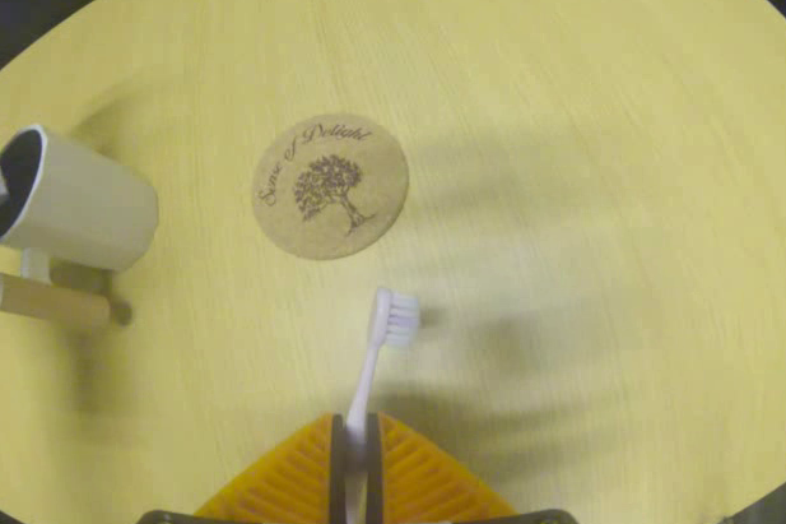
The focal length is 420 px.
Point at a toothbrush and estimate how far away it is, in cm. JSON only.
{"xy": [393, 324], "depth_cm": 15.0}
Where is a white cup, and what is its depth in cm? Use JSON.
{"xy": [77, 216], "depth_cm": 18.4}
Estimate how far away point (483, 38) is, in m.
0.224
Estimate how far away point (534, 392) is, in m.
0.179
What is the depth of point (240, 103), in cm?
25.6
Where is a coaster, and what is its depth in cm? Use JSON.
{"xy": [331, 175], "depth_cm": 22.1}
